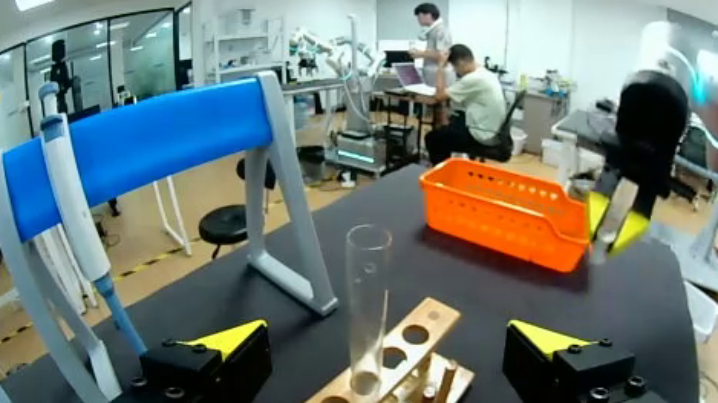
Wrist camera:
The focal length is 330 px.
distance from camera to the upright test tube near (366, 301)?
0.152 m

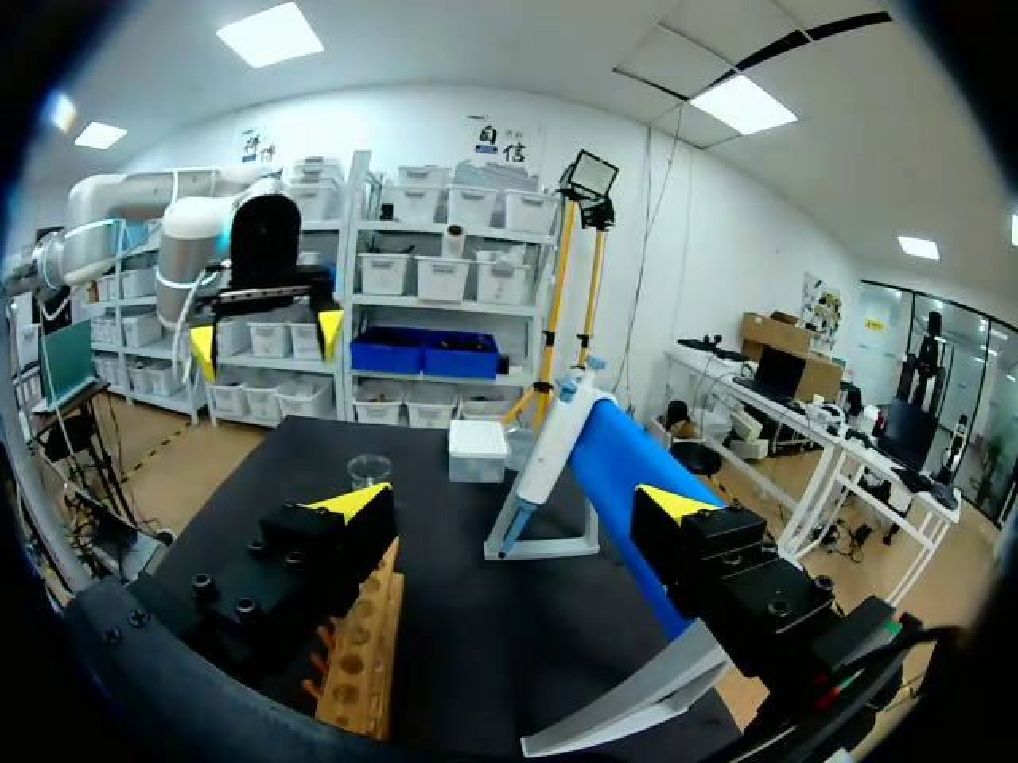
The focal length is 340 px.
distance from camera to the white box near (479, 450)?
0.573 m

